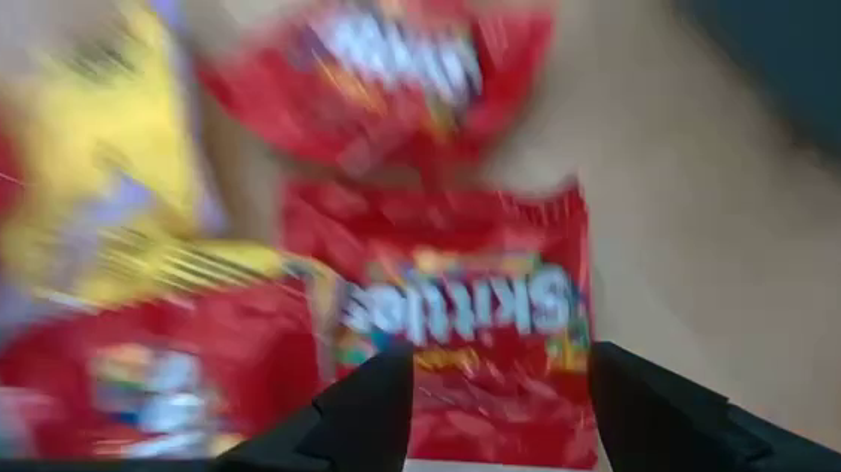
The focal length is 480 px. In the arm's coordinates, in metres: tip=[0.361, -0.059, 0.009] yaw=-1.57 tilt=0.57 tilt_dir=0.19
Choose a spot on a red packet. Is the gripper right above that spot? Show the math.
Red packet: at (462, 335)
Spot straight below the gripper: (503, 355)
Offset right in the image ≈ -0.010 m
Offset up in the image ≈ 0.004 m
Image right, in the arm's axes = (cos(yaw), sin(yaw)) = (cos(-1.57), sin(-1.57)) = (0.001, -1.000)
Image up, in the arm's axes = (-sin(yaw), cos(yaw)) = (1.000, 0.001)
Move = offset right × image right + offset up × image up = -0.010 × (0.001, -1.000) + 0.004 × (1.000, 0.001) = (0.004, 0.010) m
Goal = tip + move = (0.361, -0.059) + (0.004, 0.010) = (0.365, -0.049) m
Distance to move = √(0.004² + 0.010²) = 0.011 m
Lined up (within 0.02 m)? 0.011 < 0.02, so yes
